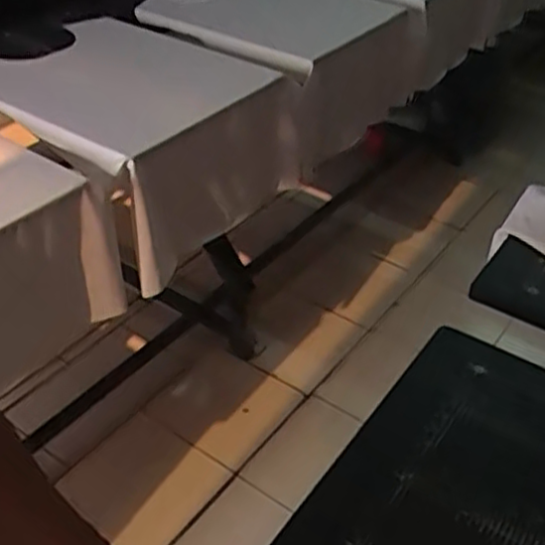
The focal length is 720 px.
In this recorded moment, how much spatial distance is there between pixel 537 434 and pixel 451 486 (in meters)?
0.107

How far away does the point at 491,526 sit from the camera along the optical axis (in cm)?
58.5

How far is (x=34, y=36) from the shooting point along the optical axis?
155.6 cm

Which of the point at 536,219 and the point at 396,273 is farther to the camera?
the point at 396,273

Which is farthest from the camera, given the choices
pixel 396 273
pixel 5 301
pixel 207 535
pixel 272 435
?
pixel 396 273

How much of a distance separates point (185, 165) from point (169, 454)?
81.9 cm

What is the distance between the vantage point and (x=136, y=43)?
158.3 cm

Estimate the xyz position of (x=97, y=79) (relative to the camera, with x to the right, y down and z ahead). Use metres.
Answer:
(-0.369, -0.407, 1.503)

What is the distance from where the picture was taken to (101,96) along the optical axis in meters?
1.482

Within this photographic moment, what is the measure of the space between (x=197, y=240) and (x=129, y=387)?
2.678 feet

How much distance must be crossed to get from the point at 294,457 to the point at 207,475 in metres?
0.235

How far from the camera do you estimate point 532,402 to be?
69.0 cm

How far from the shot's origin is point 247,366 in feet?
6.604

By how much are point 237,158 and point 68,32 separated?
0.516 metres

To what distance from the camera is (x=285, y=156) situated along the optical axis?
144.6cm

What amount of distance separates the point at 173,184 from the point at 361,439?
782mm

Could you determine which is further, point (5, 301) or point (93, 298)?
point (93, 298)

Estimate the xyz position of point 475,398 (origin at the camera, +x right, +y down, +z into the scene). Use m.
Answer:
(0.193, 0.120, 0.691)

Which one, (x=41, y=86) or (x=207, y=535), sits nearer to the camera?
(x=41, y=86)

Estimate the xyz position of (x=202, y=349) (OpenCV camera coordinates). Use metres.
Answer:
(-0.204, 0.223, 2.083)

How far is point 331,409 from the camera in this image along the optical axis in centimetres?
195.7

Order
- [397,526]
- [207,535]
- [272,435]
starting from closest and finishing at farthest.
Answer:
[397,526] → [207,535] → [272,435]

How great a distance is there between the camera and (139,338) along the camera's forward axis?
7.028ft
